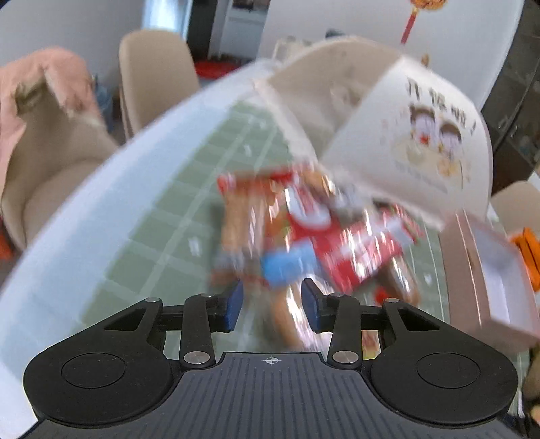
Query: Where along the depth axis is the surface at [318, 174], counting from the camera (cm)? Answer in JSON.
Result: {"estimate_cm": 27.7}
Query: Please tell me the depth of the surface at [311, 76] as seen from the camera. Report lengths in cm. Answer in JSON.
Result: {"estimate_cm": 57.2}
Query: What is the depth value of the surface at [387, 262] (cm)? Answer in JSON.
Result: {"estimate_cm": 23.7}
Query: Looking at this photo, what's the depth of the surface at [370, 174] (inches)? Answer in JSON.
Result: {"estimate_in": 14.8}
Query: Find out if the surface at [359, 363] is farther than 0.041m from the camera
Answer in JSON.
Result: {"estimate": true}
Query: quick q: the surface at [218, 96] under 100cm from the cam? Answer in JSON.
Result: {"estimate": true}
